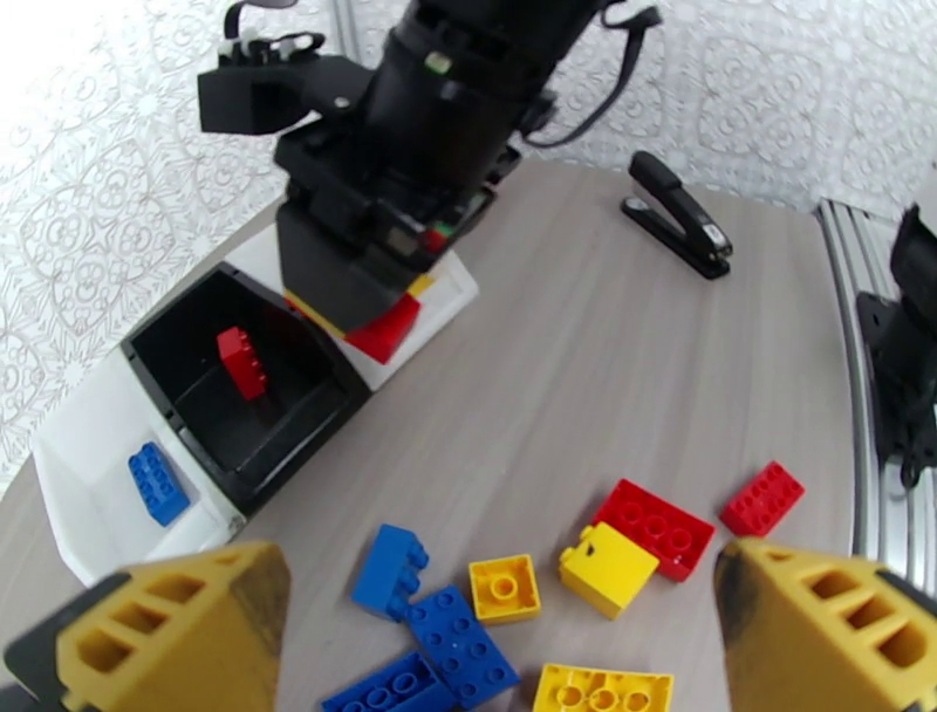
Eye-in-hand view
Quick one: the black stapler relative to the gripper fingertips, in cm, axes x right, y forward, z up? (16.5, 35.6, 17.9)
